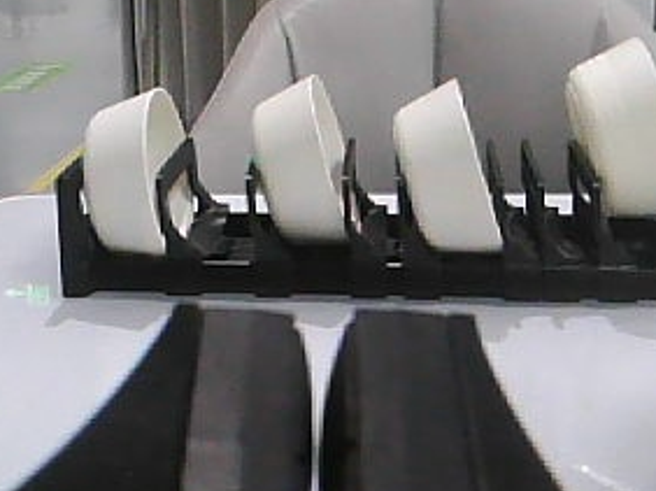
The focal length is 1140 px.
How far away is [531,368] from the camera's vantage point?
63.7 centimetres

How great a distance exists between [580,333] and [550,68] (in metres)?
0.426

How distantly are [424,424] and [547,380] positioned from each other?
529mm

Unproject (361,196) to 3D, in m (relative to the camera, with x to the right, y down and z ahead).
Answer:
(0.024, -0.035, 0.805)

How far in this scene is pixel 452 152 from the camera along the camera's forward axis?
0.693 metres

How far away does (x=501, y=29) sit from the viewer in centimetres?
106.0

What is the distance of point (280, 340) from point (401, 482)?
27 millimetres

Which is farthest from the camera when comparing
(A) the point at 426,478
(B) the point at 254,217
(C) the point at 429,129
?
(B) the point at 254,217

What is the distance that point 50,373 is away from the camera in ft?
2.095

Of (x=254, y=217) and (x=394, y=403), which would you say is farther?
(x=254, y=217)

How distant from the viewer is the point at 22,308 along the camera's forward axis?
2.381 feet

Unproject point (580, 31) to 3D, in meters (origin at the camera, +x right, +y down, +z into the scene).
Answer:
(0.232, -0.196, 1.036)

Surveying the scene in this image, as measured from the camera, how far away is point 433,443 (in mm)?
104

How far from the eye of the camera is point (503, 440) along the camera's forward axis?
0.350ft

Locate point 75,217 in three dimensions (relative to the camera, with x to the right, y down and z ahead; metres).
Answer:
(-0.161, -0.018, 0.728)

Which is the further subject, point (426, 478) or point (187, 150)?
point (187, 150)

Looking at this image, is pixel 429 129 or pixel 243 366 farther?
pixel 429 129

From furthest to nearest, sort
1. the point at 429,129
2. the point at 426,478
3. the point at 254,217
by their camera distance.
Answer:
the point at 254,217, the point at 429,129, the point at 426,478

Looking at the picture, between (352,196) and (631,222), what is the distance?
184 millimetres

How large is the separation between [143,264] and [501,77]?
460mm

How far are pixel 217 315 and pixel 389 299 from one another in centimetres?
59.8

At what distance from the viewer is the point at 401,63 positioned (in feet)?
3.510

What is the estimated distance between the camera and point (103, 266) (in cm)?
73.8
